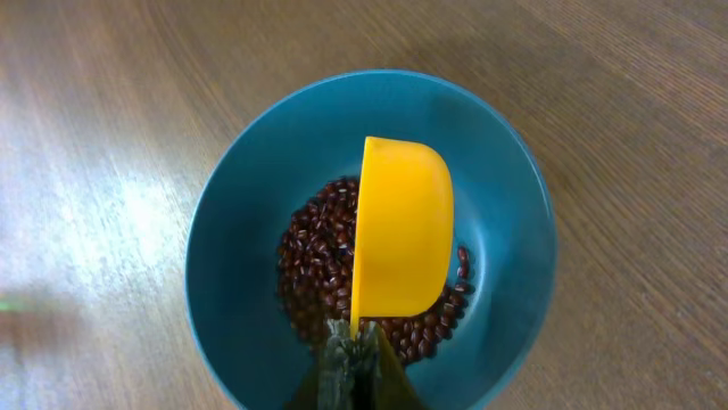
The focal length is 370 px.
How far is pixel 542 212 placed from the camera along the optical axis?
0.153 meters

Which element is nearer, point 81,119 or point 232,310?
point 232,310

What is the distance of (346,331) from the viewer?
0.085 meters

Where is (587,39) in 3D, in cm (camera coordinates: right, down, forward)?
(16.7, -12.1, 26.9)

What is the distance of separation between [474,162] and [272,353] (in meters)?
0.143

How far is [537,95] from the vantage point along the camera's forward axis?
26.6cm

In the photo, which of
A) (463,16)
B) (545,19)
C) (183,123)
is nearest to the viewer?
(545,19)

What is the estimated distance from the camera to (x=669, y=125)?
234 millimetres

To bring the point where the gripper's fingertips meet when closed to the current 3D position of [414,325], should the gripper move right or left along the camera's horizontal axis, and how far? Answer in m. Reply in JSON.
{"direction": "right", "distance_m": 0.029}

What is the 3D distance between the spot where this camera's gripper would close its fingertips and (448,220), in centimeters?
4.3

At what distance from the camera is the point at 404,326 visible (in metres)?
0.199

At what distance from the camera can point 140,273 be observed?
1.028 ft

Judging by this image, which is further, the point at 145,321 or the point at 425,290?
the point at 145,321

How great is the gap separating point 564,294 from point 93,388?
353 mm

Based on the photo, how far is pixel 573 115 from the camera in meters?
0.253

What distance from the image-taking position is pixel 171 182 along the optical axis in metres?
0.338

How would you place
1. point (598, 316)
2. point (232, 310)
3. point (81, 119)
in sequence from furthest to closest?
point (81, 119)
point (598, 316)
point (232, 310)

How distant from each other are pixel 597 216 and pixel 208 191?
230mm

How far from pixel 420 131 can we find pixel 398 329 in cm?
11.0

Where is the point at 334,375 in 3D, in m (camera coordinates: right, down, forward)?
(-0.005, 0.030, 0.065)

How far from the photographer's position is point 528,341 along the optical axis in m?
0.135

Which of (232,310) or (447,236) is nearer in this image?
(447,236)

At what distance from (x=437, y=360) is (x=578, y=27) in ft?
0.853

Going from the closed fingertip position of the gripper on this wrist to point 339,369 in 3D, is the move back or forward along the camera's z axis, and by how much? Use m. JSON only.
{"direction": "back", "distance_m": 0.027}

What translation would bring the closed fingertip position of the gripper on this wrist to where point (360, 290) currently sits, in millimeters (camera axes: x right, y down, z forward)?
(0, -11, 8)

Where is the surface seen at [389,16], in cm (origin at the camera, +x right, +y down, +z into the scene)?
(2.6, -16.9, 33.1)
